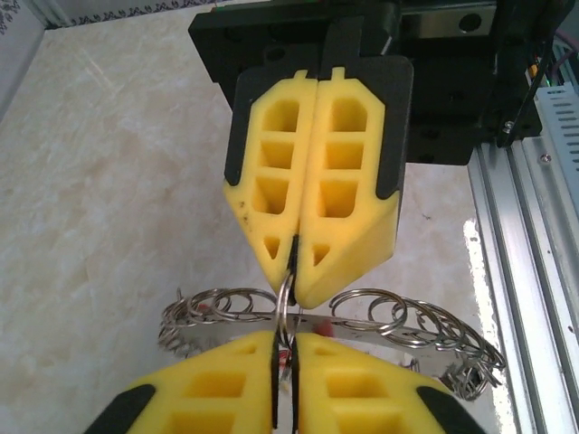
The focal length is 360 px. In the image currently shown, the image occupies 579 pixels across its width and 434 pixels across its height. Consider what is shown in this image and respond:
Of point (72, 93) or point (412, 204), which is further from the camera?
point (72, 93)

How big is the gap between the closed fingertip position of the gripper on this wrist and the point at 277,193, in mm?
44

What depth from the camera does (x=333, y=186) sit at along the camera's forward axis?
0.10 m

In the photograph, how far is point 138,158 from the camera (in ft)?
1.62

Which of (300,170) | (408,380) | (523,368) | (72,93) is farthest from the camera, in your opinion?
(72,93)

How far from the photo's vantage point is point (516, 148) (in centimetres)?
38.7

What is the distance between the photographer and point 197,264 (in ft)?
1.32

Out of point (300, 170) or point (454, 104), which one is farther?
point (454, 104)

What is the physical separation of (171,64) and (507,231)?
0.53 m

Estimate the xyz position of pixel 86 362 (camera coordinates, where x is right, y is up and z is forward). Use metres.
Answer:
(-0.212, -0.153, 0.379)

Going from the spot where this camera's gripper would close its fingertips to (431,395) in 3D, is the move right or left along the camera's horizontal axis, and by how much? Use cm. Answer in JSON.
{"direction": "right", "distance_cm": 2.5}

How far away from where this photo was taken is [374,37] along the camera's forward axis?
0.10 m

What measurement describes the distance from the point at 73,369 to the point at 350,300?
0.995 ft

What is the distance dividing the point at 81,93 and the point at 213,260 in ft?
1.32

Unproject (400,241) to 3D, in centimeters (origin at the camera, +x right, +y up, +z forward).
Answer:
(12.1, -2.3, 36.8)

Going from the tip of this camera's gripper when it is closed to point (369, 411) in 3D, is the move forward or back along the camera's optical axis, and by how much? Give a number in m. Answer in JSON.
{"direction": "back", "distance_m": 0.035}

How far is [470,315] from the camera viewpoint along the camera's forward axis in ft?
1.07

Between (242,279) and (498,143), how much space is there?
318 millimetres

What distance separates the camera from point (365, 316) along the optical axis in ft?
1.12

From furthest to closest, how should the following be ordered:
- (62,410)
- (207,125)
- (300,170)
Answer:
(207,125), (62,410), (300,170)

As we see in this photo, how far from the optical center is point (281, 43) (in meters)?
0.12

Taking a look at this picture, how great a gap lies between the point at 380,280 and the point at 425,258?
0.168 ft

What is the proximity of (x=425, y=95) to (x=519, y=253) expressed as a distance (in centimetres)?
29.0

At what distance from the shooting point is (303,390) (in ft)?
0.21

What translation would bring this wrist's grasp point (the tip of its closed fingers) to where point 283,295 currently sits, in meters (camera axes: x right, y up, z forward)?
(-0.001, 0.014, 0.002)

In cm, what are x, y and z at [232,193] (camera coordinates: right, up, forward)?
(-1.5, 0.8, 10.4)

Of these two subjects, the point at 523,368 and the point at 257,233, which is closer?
the point at 257,233
